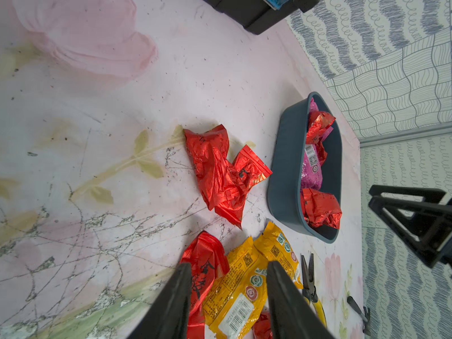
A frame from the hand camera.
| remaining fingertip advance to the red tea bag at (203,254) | 0.079 m |
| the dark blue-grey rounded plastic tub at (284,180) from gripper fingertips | 0.224 m |
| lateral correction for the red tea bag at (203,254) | left |
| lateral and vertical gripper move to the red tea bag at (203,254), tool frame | 0.028 m left / 0.085 m down |
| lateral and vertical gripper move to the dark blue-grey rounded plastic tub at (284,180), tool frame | 0.087 m right / 0.068 m down |
